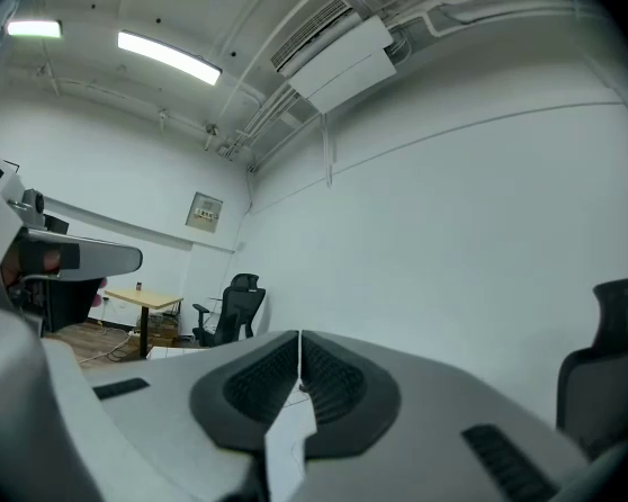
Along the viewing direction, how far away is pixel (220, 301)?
2.22 m
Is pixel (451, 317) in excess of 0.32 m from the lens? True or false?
true
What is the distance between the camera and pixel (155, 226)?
1.68 m
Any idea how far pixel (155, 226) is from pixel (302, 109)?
2.44 m
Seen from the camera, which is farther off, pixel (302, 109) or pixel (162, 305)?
pixel (302, 109)
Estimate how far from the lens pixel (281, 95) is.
1.45 m
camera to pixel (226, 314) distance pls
1.32 m
